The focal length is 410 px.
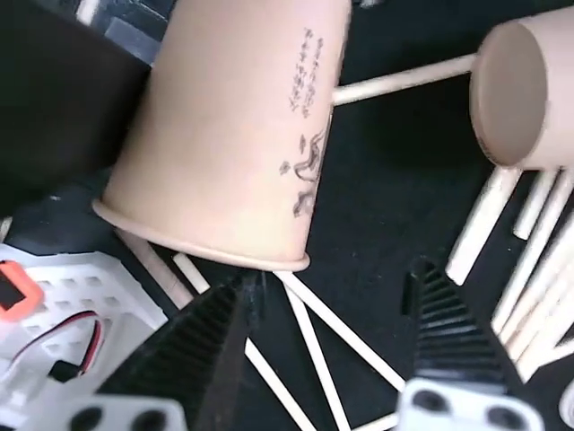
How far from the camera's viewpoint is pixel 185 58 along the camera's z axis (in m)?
0.11

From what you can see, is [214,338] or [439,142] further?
[439,142]

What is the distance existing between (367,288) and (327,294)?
2.1cm

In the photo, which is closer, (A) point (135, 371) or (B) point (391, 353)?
(A) point (135, 371)

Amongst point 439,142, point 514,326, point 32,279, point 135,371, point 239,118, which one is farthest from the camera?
point 514,326

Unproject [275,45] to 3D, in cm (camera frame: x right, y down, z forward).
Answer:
(-0.2, -4.5, 11.2)

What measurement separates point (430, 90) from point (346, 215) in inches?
2.64

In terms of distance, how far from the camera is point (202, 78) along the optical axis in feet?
0.36

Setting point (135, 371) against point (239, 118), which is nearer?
point (135, 371)

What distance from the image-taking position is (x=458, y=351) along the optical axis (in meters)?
0.09

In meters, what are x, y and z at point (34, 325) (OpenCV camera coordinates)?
(-0.100, 0.047, 0.165)

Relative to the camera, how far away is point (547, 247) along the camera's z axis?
221 millimetres

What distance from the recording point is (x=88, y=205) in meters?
0.16

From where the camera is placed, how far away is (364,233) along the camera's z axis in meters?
0.20

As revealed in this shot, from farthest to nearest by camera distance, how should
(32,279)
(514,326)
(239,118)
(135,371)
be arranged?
(514,326)
(32,279)
(239,118)
(135,371)

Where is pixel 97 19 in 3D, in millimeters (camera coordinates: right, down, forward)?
(-66, -68, 146)

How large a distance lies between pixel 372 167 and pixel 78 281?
0.438 feet

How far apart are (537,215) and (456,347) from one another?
0.16 m

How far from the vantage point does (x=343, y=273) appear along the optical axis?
0.20 meters

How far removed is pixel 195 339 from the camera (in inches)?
3.81

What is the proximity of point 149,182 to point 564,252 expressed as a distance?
226 millimetres

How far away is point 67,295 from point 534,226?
22.8 cm

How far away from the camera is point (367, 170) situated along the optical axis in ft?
0.61
